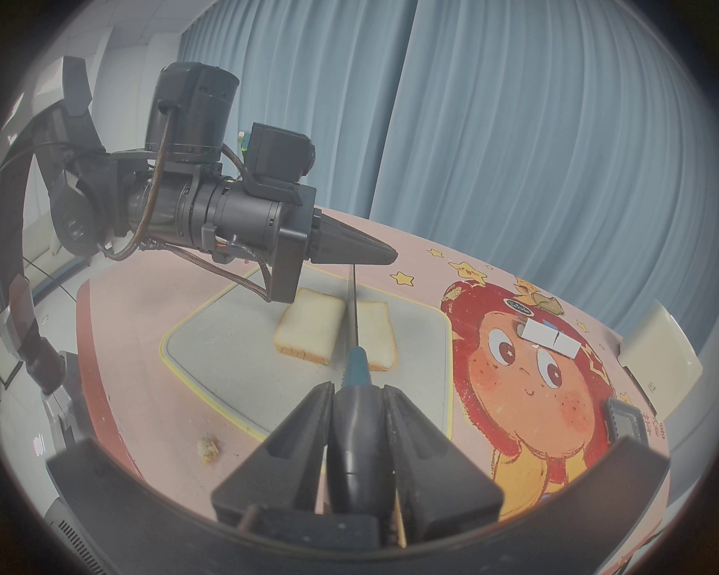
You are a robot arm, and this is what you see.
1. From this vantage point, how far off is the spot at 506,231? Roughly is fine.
Roughly 0.72 metres from the viewpoint.
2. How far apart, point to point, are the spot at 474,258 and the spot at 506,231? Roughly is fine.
Looks like 0.52 metres.
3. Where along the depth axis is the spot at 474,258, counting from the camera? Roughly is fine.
The depth is 0.42 metres.
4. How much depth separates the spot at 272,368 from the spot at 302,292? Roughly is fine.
by 0.06 metres
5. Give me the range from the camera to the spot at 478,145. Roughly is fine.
Somewhere near 0.62 metres.
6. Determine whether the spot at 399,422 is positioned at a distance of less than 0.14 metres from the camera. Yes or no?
yes
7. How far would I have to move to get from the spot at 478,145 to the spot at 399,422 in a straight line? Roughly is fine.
0.98 metres
